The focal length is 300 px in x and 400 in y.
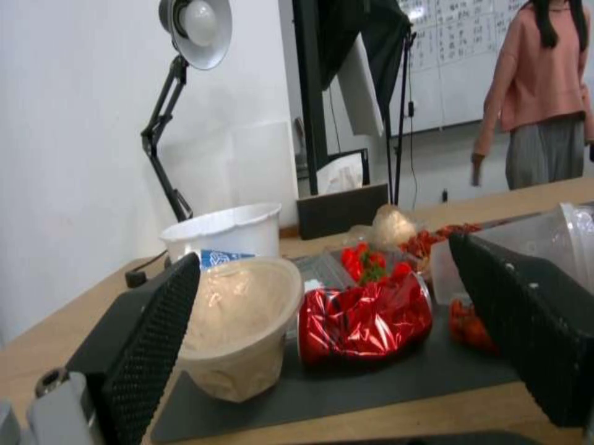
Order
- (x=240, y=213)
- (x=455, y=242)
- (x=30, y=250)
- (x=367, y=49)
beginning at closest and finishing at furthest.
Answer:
(x=455, y=242), (x=240, y=213), (x=30, y=250), (x=367, y=49)

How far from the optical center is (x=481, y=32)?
2.45 metres

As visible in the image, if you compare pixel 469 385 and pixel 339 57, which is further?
pixel 339 57

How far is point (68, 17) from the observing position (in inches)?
30.14

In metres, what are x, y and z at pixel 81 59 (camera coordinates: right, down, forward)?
(-0.573, -0.334, 0.779)

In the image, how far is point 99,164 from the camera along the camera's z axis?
0.82 meters

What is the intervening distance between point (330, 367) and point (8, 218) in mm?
1011

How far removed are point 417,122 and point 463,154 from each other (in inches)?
27.78

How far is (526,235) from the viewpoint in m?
0.29

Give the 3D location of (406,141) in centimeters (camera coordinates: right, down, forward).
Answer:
(103.3, -62.5, 289.8)

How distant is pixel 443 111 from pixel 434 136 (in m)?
0.37

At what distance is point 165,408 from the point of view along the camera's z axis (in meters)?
0.28

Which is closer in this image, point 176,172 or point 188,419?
point 188,419

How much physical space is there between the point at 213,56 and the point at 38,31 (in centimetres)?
58.0

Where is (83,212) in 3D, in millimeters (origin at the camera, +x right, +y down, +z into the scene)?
(-607, -34, 837)

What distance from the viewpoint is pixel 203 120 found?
809mm

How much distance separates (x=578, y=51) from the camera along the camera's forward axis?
57.21 inches

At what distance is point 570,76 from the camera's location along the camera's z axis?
1.44 meters

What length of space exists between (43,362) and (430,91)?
2.75 m

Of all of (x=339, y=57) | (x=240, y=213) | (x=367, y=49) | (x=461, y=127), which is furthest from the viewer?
(x=461, y=127)

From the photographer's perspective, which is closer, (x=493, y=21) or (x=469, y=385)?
(x=469, y=385)

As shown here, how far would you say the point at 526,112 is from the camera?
1532 millimetres

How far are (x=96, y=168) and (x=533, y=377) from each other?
3.212 ft
